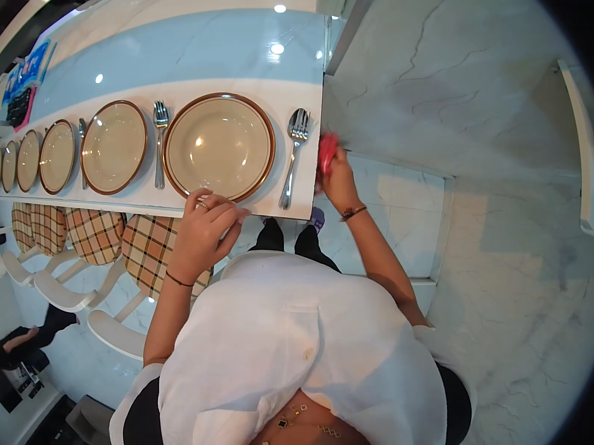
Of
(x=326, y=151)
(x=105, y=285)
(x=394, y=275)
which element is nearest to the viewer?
(x=394, y=275)

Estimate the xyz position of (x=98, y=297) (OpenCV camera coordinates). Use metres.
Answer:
(-0.636, 0.244, 0.499)

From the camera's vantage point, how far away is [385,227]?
1.487 m

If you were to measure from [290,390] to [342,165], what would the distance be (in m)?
0.405

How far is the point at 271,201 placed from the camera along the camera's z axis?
42.6cm

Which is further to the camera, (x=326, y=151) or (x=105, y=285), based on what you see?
(x=105, y=285)

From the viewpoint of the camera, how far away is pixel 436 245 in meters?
1.536

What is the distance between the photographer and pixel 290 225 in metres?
1.363

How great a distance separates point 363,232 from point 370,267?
6.9 cm

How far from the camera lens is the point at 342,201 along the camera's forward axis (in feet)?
1.462

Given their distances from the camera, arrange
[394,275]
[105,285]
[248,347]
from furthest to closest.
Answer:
[105,285], [394,275], [248,347]

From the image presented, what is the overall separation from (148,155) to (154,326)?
337 mm

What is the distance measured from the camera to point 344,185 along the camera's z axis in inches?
17.54

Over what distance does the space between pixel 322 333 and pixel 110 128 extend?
1.808 feet

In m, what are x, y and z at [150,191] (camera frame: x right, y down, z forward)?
(-0.694, -0.155, 0.925)

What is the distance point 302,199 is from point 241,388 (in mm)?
342

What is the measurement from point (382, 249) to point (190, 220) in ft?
1.128

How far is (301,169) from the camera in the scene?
0.421 m

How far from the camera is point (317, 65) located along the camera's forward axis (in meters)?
0.386

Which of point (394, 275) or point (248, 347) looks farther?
point (394, 275)

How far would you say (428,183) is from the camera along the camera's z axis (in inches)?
56.66

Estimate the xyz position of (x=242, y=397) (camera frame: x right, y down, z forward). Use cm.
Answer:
(-3.7, 13.3, 13.1)
